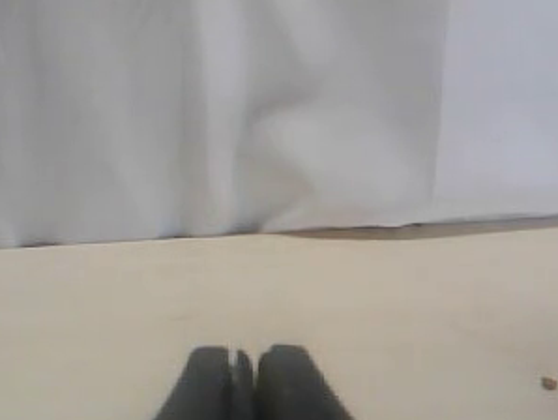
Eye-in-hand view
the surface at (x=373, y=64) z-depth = 66.8 cm
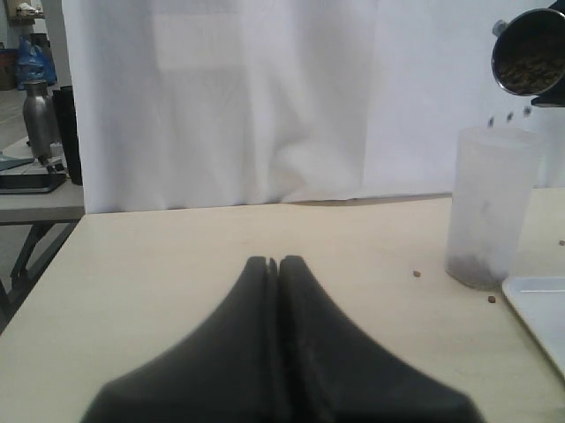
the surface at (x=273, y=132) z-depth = 67.4 cm
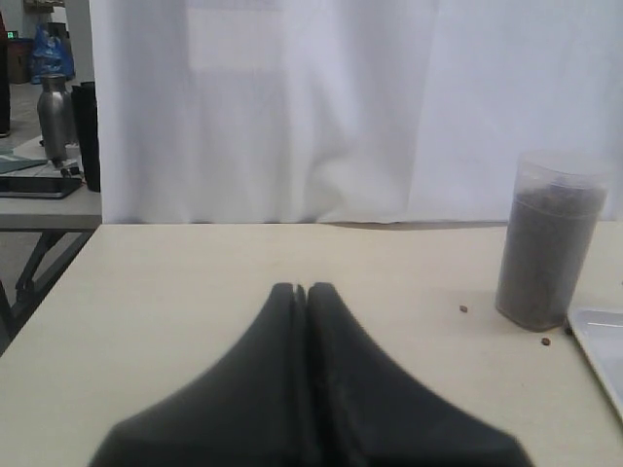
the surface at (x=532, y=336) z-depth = 50.6 cm
